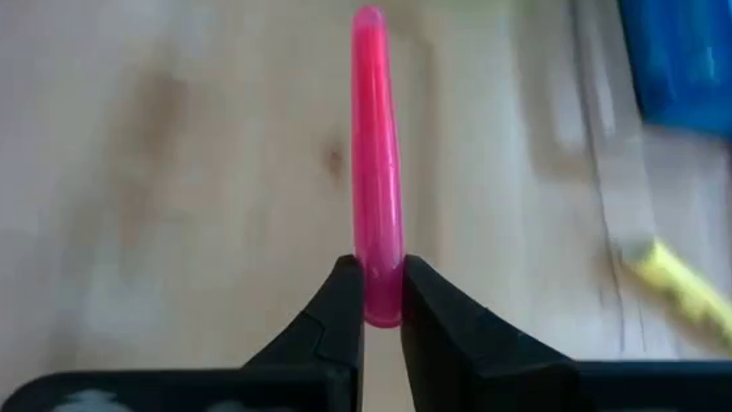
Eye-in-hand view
- the spot at pixel (588,123) distance to camera: 9.3 inches
- camera range to the spot at pixel (728,16): 8.1 inches
- line length the spot at pixel (423,273) to the spot at pixel (690,108): 8.3 inches
